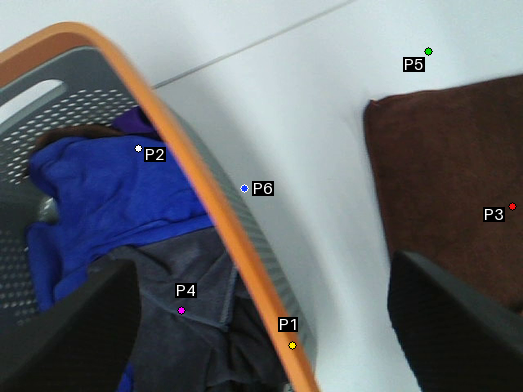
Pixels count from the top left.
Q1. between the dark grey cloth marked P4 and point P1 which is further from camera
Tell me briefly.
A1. The dark grey cloth marked P4, by depth.

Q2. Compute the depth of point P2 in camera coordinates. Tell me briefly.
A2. 43.5 cm, roughly.

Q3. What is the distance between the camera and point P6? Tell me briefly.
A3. Point P6 sits about 46.6 cm away.

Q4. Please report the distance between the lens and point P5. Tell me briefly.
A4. Roughly 44.5 cm from the viewpoint.

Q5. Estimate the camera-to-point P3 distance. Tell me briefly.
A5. 40.3 cm.

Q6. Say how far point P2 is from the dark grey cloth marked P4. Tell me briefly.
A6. roughly 17.4 cm

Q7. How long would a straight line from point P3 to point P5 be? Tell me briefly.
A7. Approximately 18.3 cm.

